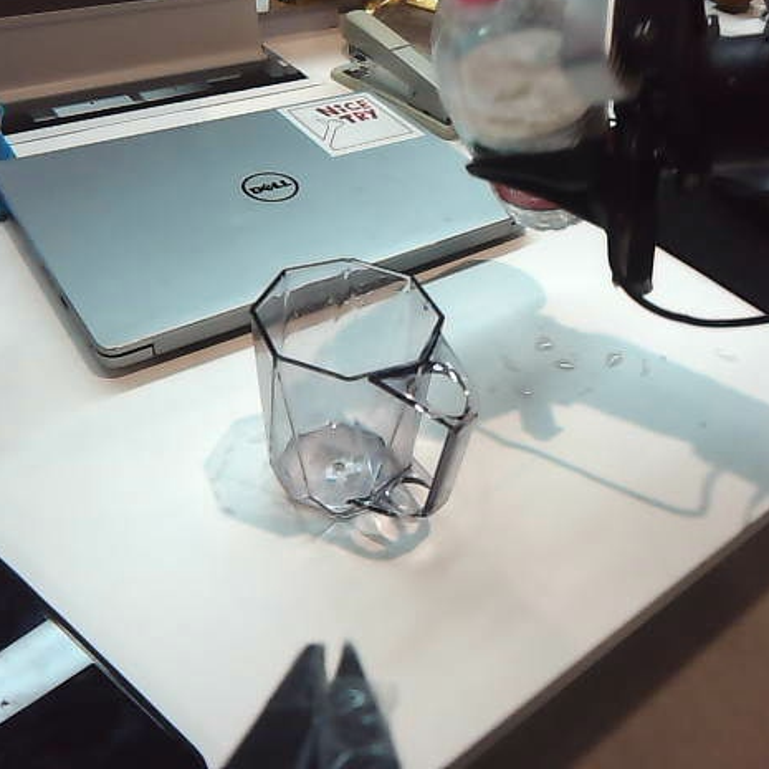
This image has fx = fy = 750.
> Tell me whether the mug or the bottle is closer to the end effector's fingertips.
mug
